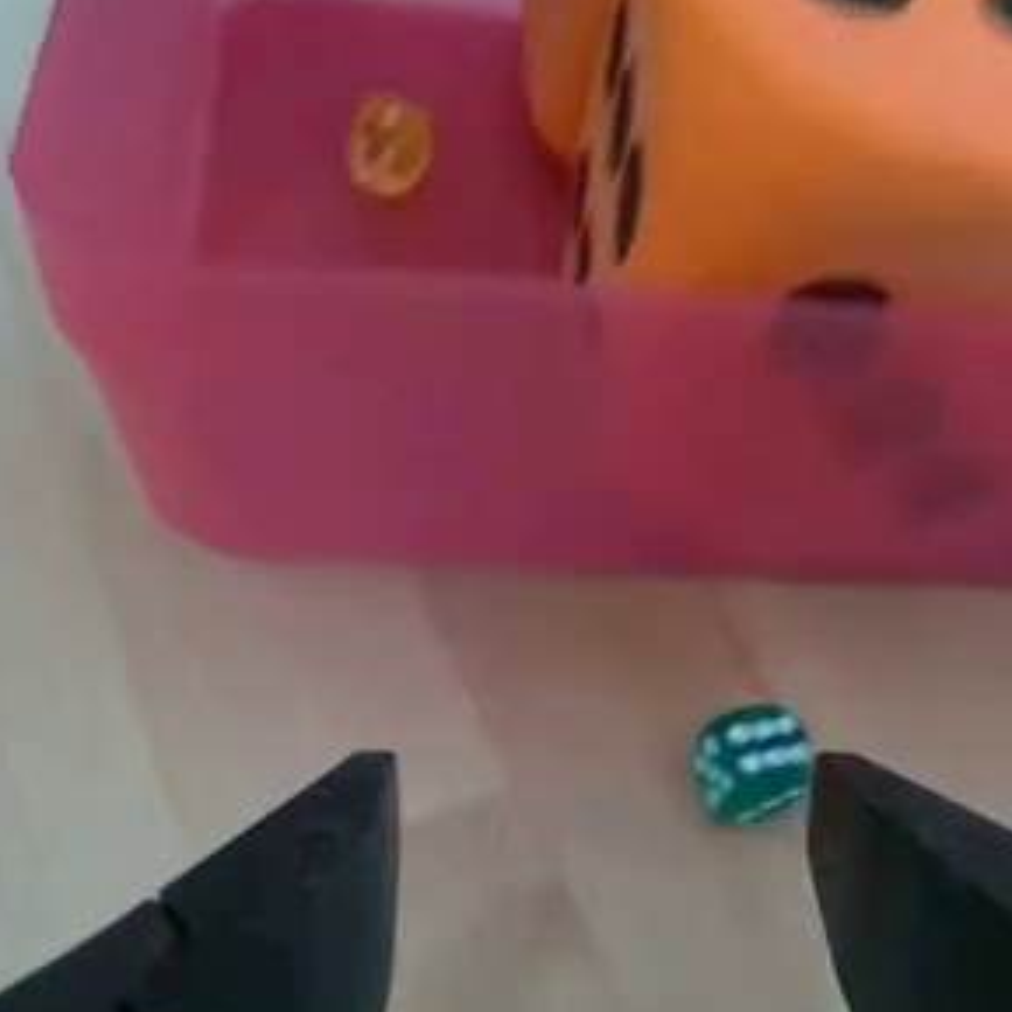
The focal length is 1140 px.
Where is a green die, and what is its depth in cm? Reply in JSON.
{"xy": [754, 765], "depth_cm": 16.5}
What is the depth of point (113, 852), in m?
0.155
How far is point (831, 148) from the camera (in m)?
0.134
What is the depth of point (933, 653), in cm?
19.5
